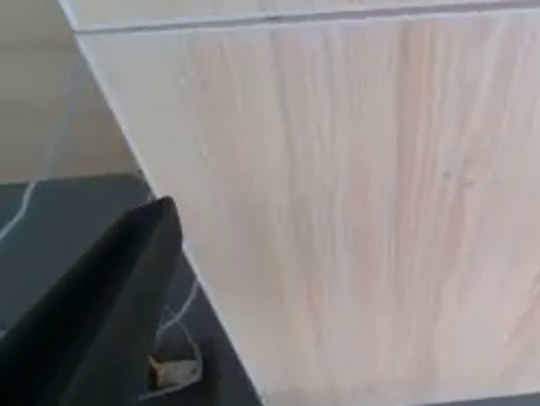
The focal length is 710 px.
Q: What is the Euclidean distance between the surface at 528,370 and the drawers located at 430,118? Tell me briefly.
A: Looks like 62.5 cm.
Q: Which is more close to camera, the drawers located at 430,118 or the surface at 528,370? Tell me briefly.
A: The drawers located at 430,118 sits closer.
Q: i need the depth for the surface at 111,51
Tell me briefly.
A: Estimated at 40.7 cm.
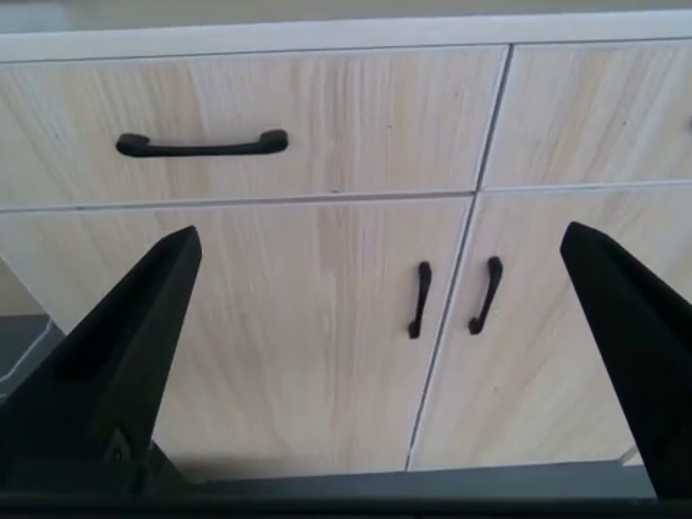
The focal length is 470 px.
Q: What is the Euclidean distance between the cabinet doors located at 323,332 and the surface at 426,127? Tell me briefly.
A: Looks like 34.6 cm.
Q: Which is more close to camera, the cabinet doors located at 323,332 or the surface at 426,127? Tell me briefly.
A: The surface at 426,127 sits closer.
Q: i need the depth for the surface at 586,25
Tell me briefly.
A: Estimated at 32.7 cm.
